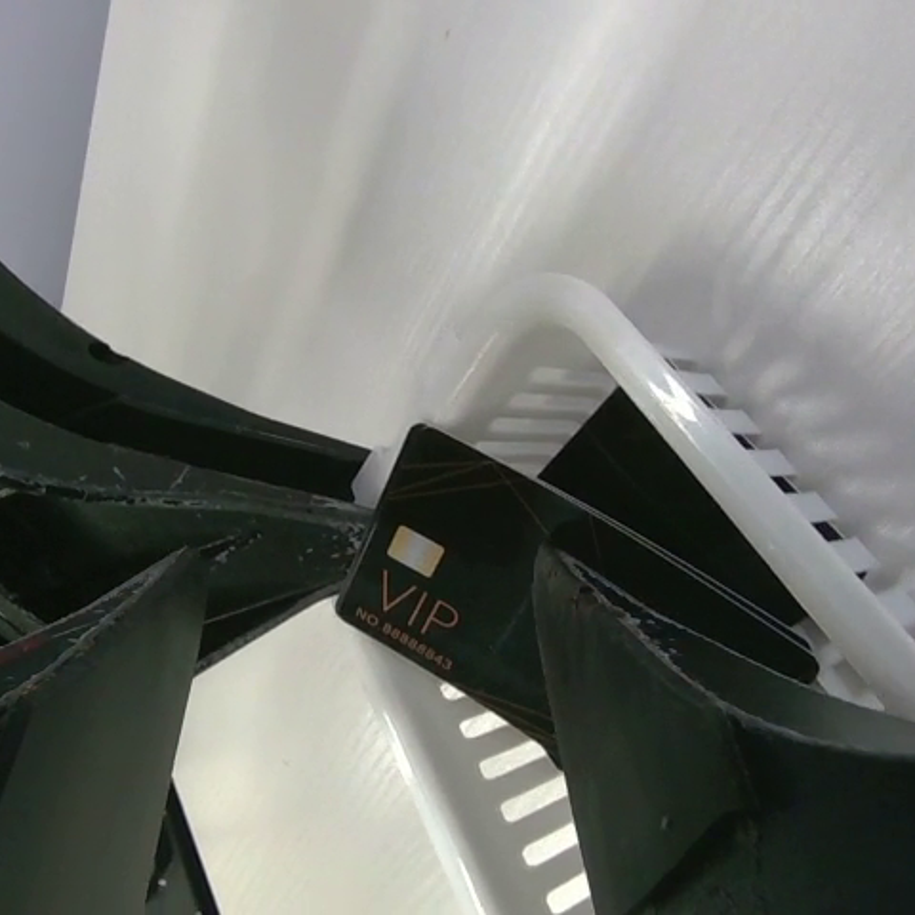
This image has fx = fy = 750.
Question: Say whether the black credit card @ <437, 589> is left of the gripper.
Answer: no

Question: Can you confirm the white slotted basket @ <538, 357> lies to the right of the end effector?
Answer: yes

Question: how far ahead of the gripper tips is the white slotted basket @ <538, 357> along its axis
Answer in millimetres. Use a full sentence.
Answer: The remaining forward travel before the fingers are even with the white slotted basket @ <538, 357> is 26mm.

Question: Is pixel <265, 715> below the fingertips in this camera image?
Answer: Yes.

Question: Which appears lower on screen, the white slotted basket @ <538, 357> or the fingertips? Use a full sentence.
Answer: In the photo, the fingertips appear lower than the white slotted basket @ <538, 357>.

